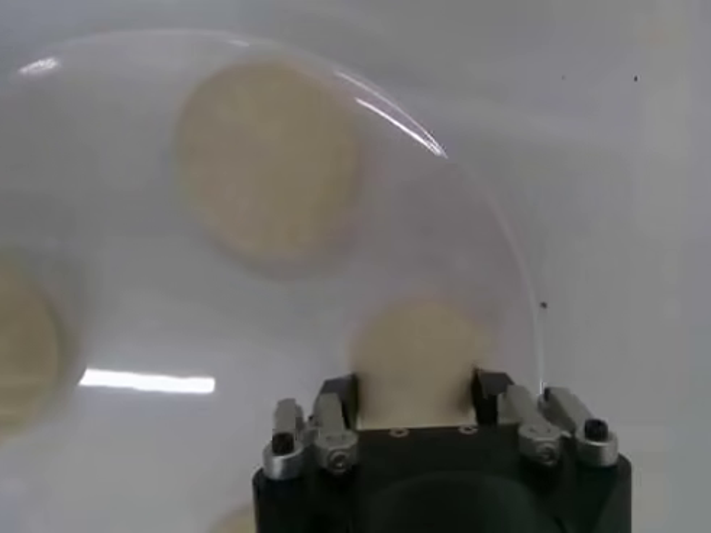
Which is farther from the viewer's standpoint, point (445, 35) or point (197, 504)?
point (445, 35)

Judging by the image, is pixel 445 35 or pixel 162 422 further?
pixel 445 35

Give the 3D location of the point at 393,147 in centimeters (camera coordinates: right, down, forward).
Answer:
(1.9, -5.9, 23.8)

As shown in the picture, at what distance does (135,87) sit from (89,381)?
0.430ft

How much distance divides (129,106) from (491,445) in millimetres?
201

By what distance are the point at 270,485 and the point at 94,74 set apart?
0.593 ft

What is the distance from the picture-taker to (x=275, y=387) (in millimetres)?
234

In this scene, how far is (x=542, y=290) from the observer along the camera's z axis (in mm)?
266

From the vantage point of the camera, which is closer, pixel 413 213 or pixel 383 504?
pixel 383 504

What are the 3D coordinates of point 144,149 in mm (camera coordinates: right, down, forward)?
(-94, -52, 221)

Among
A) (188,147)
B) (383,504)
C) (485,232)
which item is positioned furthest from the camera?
(485,232)

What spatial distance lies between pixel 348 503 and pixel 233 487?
4.66 inches

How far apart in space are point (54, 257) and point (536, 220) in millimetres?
241

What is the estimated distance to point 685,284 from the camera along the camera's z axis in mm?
285

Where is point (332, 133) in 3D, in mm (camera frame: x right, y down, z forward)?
(-11, -64, 232)

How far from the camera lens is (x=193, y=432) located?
0.227 metres

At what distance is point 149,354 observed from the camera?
0.224m

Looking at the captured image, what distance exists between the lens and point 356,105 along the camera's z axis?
9.15 inches

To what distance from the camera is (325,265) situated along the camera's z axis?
23.8 cm

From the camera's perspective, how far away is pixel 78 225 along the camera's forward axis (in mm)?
217

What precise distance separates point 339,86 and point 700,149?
0.778 ft

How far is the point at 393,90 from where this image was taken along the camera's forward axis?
255 mm

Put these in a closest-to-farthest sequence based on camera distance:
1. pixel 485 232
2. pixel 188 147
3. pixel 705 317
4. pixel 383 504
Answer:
pixel 383 504, pixel 188 147, pixel 485 232, pixel 705 317
